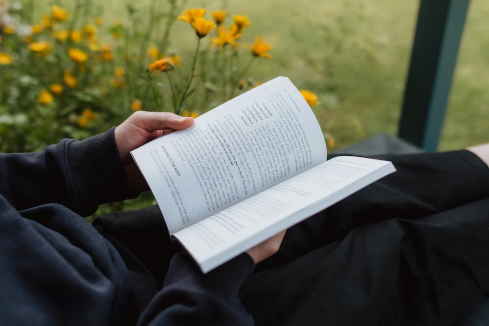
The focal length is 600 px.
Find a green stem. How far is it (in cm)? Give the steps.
Location: (189, 79)
Endpoints: (178, 114), (200, 38)
Size in the image = √((200 - 178)² + (114 - 38)²) = 79 px
Physical size ≈ 10.2 cm
Distance = focal length · physical size / size in the image = 600 · 10.2 / 79 = 77.5 cm
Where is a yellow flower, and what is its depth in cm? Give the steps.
Location: (224, 38)
Endpoints: (211, 38), (236, 37)
Size in the image = √((236 - 211)² + (38 - 37)²) = 25 px
Physical size ≈ 3.4 cm
Distance = focal length · physical size / size in the image = 600 · 3.4 / 25 = 81.6 cm
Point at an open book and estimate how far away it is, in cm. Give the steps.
Location: (248, 172)
Endpoints: (156, 198), (389, 163)
Size in the image = √((389 - 156)² + (198 - 163)²) = 236 px
Physical size ≈ 25.1 cm
Distance = focal length · physical size / size in the image = 600 · 25.1 / 236 = 63.8 cm
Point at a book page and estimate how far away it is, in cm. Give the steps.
Location: (277, 209)
Endpoints: (188, 250), (389, 162)
Size in the image = √((389 - 188)² + (250 - 162)²) = 219 px
Physical size ≈ 21.5 cm
Distance = focal length · physical size / size in the image = 600 · 21.5 / 219 = 58.9 cm
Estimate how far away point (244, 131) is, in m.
0.66
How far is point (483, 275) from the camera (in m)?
0.69
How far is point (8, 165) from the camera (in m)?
0.68
